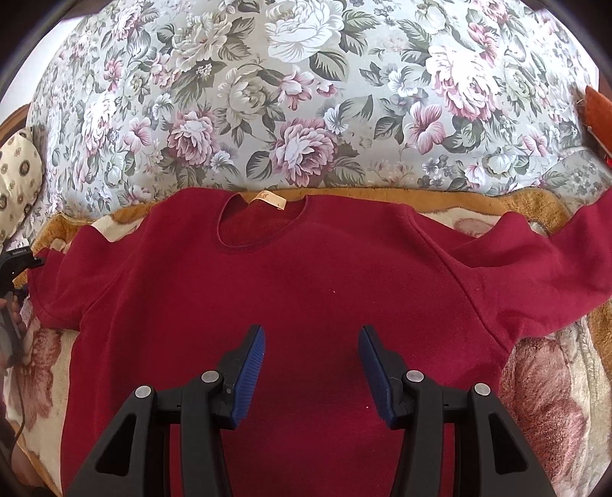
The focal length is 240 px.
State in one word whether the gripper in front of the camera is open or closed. Open
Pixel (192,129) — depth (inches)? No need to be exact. 10 inches
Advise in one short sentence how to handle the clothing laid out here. Grip the fabric gently at its edges and smooth out wrinkles before folding it.
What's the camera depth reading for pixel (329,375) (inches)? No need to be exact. 5 inches
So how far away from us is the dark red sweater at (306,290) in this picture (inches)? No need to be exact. 6 inches
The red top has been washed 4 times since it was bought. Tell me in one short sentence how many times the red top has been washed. The red top has been washed 4 times.
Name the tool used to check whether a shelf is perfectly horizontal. A spirit level
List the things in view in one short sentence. There is a red sweater, floral fabric, a plush patterned blanket, a spotted cushion and black grippers.
